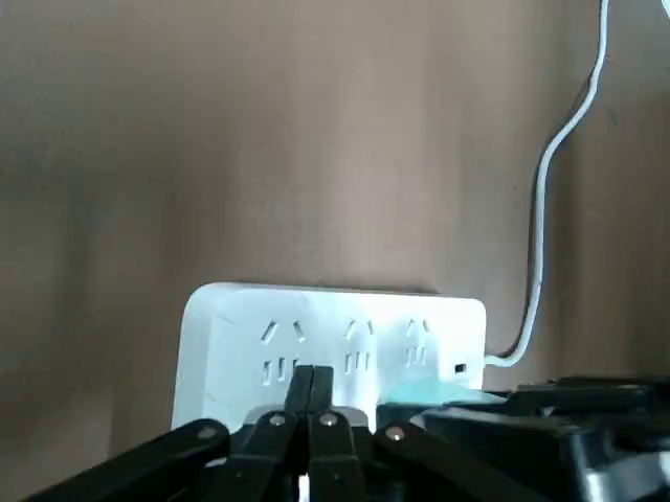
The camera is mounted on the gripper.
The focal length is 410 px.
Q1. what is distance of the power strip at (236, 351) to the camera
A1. The power strip at (236, 351) sits about 142 mm away.

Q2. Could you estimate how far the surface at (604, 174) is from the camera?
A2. Roughly 503 mm from the viewpoint.

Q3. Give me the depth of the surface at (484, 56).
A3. 308 mm.

